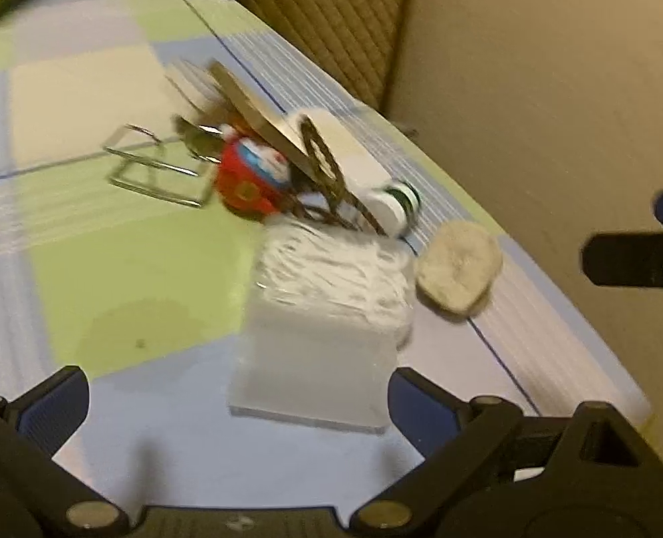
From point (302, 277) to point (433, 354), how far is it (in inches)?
3.39

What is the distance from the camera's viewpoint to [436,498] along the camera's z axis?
67 millimetres

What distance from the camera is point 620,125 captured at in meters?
0.67

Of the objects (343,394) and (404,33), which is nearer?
(343,394)

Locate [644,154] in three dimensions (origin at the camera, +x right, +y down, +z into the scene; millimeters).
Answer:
(498, -167, 652)

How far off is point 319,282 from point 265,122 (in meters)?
0.10

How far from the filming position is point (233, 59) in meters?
0.46

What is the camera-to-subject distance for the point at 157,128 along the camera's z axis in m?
0.35

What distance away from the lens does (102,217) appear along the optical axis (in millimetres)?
281

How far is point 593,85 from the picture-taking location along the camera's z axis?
0.69 metres

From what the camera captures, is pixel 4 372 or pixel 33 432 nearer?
pixel 33 432

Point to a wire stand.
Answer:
(152, 167)

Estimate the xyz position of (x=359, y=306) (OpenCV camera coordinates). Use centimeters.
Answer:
(1.5, 1.9, 25.3)

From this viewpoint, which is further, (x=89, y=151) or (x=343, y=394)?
(x=89, y=151)

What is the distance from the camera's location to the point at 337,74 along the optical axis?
0.89 metres

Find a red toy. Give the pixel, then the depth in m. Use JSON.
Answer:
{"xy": [248, 174], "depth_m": 0.283}

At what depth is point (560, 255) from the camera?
83.6 cm

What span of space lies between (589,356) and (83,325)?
0.31 metres

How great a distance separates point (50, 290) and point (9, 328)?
0.107 ft
